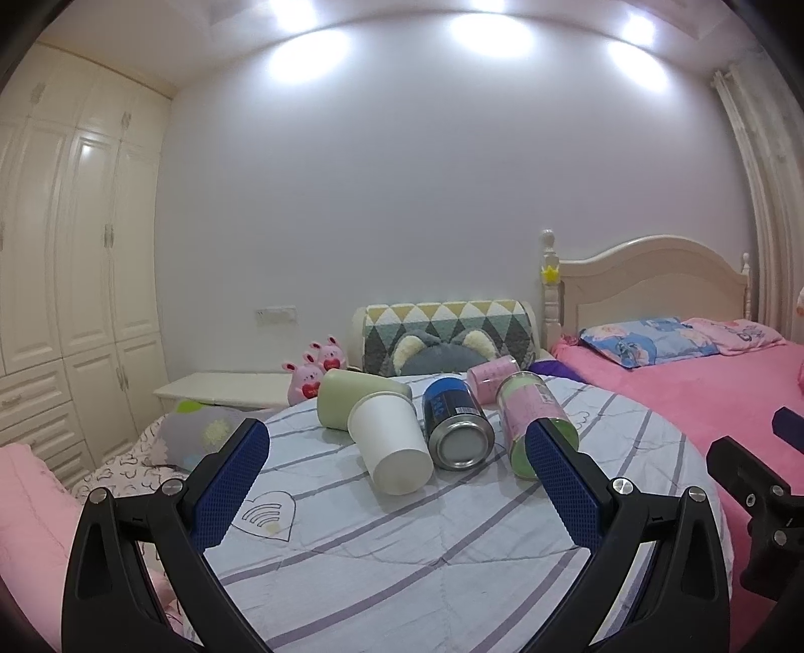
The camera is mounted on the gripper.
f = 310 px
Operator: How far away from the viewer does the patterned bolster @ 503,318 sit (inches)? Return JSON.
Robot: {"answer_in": 45.4}
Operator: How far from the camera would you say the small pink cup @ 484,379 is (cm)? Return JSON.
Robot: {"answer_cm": 41.3}
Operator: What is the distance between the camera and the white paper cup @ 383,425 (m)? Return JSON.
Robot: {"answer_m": 0.264}
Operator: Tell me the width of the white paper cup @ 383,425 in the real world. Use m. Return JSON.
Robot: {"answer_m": 0.056}
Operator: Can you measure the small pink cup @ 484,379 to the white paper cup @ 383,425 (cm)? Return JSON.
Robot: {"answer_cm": 20.1}
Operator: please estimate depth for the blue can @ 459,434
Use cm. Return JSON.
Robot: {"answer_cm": 26.8}
